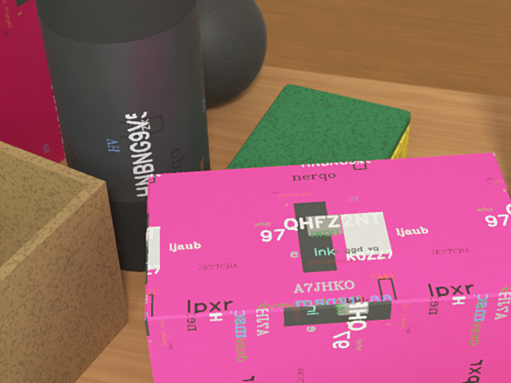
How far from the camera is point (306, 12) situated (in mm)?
2008

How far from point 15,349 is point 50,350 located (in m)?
0.02

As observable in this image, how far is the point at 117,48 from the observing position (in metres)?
0.36

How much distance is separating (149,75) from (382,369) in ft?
0.44

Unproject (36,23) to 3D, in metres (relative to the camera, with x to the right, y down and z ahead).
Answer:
(-0.095, -0.073, 0.444)

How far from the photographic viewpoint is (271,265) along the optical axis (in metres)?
0.34

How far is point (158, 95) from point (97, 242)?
59mm

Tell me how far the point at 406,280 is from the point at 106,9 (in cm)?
13.7

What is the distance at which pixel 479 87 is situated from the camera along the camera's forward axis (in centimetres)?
180.1

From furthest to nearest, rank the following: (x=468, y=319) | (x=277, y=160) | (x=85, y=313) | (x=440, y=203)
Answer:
(x=277, y=160)
(x=85, y=313)
(x=440, y=203)
(x=468, y=319)

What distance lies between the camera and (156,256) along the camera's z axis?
0.34 m

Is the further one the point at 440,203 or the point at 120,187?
the point at 120,187

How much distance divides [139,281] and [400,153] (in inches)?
5.31

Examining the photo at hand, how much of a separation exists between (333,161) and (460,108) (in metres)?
0.10

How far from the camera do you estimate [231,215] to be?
354 millimetres

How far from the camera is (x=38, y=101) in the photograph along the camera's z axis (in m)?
0.46

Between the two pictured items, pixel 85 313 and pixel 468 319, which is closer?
pixel 468 319

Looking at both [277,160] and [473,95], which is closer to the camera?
[277,160]

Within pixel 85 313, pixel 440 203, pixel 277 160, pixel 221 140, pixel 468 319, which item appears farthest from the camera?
pixel 221 140

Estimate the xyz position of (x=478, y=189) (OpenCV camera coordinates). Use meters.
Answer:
(0.079, -0.001, 0.361)

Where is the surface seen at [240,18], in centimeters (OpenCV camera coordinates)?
(-0.7, -8.2, 48.6)

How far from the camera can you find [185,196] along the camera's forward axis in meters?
0.36

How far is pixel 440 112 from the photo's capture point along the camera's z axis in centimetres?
51.6
